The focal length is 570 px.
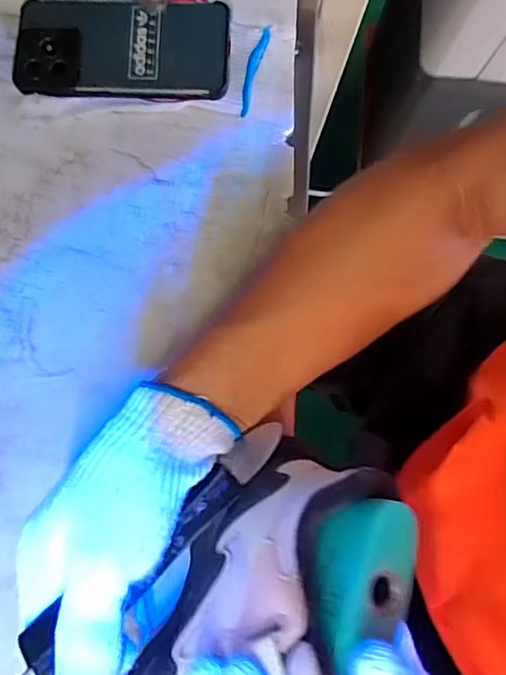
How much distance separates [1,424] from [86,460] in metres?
0.115

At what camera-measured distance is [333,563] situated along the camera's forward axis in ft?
0.860

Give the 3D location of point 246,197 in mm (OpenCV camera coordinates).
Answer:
(-6, -105, 419)

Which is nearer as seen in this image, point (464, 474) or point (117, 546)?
point (117, 546)

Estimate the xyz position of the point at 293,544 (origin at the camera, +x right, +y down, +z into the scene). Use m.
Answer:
(0.017, 0.092, 0.274)

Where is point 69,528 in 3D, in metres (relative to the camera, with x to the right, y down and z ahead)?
(-0.089, 0.090, 0.279)

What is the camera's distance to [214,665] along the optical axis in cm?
25.9

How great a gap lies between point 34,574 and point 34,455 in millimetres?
100

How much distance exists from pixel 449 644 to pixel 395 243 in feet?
1.001

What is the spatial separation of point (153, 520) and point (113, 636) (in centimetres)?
5.2

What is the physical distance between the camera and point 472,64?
2.334 ft

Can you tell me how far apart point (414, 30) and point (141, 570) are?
39.24 inches

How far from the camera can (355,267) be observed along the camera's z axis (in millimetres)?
319

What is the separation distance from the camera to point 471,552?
421mm

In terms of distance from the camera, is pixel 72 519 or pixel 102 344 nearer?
pixel 72 519

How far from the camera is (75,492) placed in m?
0.287

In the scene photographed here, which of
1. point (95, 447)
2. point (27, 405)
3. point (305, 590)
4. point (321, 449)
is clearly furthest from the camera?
point (321, 449)

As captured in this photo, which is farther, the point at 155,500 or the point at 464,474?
the point at 464,474

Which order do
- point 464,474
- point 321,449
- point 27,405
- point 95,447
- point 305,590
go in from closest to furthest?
point 305,590, point 95,447, point 27,405, point 464,474, point 321,449

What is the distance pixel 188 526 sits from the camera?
1.017 feet

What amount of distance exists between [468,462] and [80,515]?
0.263 metres

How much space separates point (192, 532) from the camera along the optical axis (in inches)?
12.17

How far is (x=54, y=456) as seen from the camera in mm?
374
